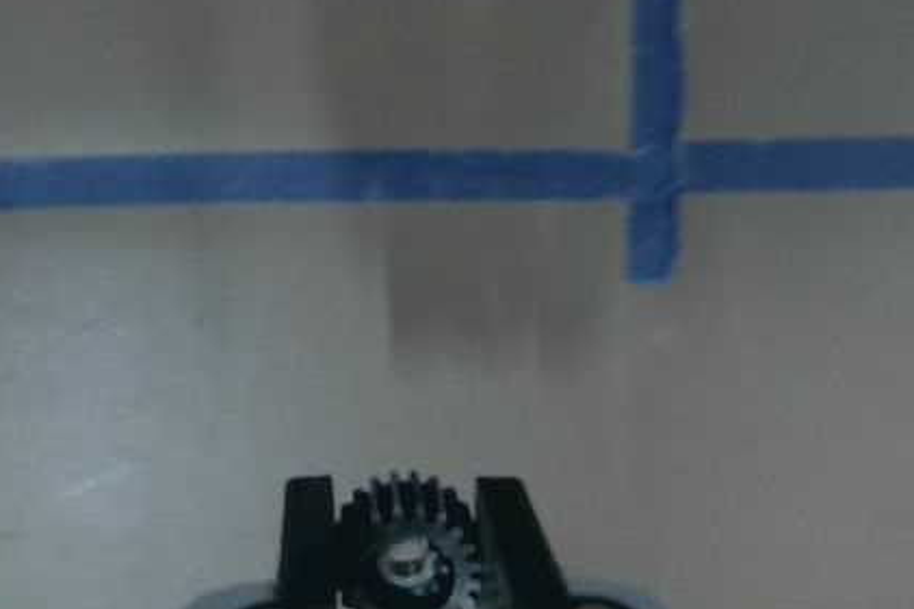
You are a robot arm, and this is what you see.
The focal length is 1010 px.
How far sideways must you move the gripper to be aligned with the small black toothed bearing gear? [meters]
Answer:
0.001 to the right
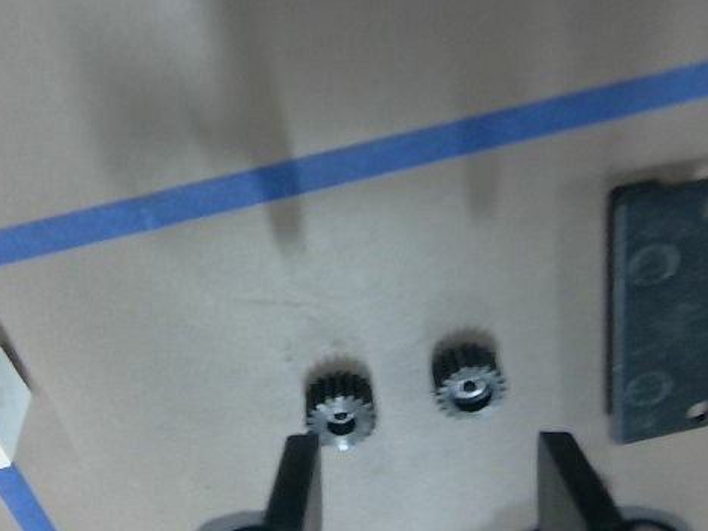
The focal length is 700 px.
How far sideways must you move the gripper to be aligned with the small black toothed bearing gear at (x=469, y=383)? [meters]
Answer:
0.016 to the right
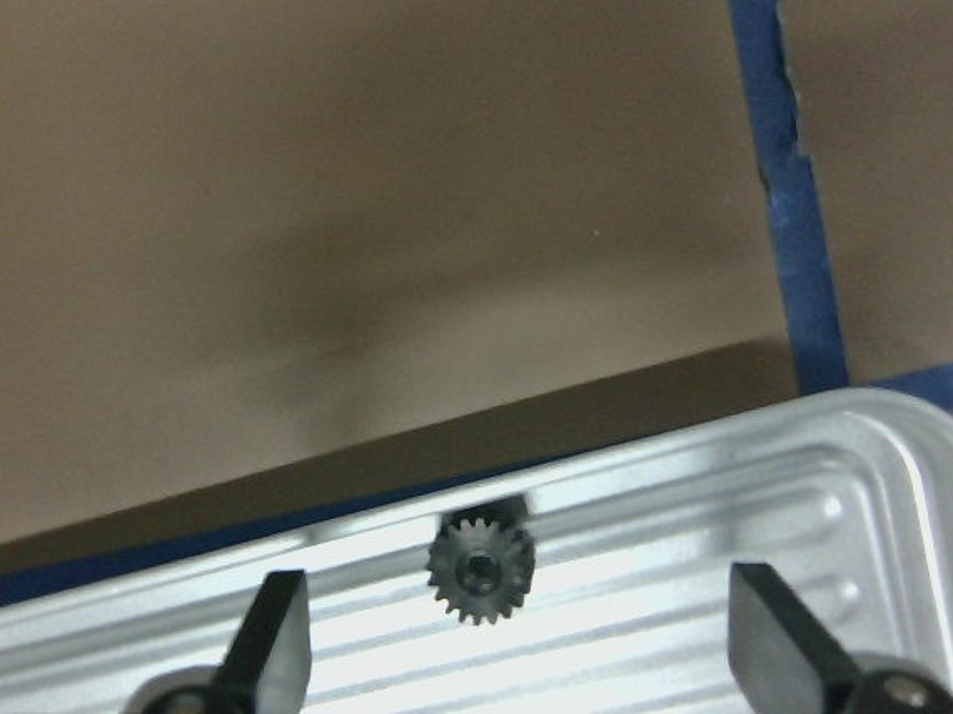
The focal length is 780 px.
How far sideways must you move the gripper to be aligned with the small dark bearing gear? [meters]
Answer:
0.007 to the left
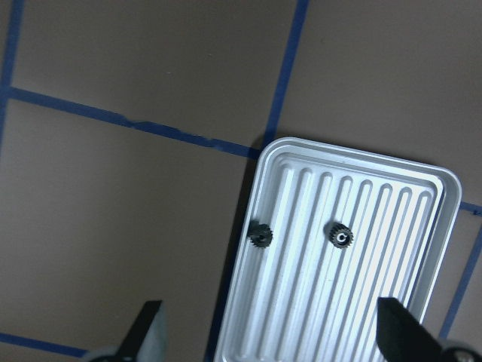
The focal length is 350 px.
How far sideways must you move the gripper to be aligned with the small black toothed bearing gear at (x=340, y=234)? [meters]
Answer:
0.083 to the right
